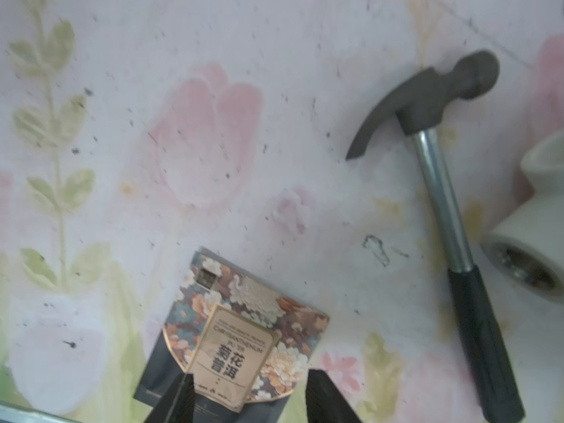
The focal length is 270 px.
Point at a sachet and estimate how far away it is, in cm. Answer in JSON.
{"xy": [233, 352], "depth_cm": 14.6}
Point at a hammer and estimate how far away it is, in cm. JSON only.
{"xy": [443, 207], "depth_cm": 12.4}
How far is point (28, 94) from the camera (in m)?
0.139
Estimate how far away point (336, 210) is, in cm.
13.7
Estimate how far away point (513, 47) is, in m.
0.124
